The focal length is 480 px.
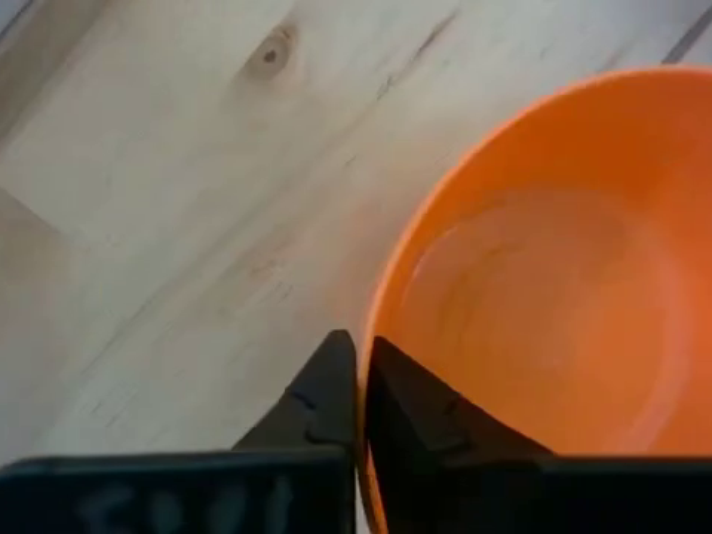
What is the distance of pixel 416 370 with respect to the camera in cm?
8.7

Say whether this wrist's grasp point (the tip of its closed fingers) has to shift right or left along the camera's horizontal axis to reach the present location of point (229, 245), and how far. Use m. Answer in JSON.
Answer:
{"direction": "left", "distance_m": 0.034}

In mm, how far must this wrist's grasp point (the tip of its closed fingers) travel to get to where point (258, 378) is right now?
33

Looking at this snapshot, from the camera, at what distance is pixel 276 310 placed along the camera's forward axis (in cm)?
12.4

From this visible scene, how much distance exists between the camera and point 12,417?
0.114m

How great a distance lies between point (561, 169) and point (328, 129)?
0.059 metres

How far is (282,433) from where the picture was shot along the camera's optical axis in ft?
0.203

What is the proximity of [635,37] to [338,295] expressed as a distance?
106 mm

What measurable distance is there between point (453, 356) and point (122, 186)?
9.5 centimetres

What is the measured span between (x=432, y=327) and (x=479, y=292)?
0.61 inches

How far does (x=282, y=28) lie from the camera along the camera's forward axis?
0.117 m

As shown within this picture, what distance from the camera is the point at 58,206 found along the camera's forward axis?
0.112 meters

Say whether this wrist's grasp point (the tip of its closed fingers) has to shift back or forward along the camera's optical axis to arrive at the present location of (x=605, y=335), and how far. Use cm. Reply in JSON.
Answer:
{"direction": "forward", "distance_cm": 2.7}

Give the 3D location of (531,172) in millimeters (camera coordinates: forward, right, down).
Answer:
(121, 43, -23)

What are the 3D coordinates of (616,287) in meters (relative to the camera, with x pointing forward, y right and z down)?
(0.136, 0.071, 0.005)

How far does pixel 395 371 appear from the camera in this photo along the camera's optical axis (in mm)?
85

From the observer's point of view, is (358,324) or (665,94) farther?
(358,324)

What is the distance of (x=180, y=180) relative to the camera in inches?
4.58

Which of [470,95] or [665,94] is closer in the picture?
[665,94]

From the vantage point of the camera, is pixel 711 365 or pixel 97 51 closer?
pixel 97 51

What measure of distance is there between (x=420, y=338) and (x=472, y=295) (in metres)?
0.018

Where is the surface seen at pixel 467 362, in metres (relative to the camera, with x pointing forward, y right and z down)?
(0.131, 0.030, 0.026)

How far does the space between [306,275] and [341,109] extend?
43mm

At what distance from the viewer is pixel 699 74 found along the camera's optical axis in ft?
0.333

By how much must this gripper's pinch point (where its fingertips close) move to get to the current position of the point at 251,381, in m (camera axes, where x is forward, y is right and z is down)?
(0.015, -0.029, 0.010)
